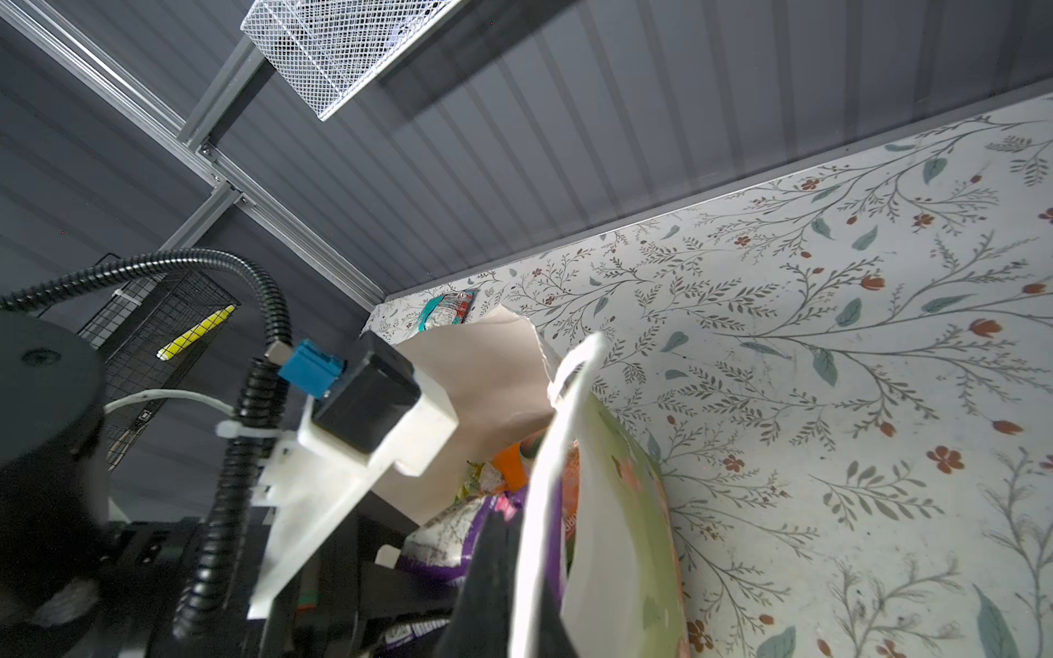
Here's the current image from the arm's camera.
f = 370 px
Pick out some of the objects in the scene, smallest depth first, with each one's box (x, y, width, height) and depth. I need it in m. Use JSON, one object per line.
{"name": "purple snack package", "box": [375, 617, 74, 39], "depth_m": 0.160}
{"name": "white wire basket", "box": [241, 0, 222, 121], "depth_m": 0.385}
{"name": "black wire basket", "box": [78, 271, 162, 200], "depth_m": 0.609}
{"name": "teal plastic package", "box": [418, 290, 60, 41], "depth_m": 0.669}

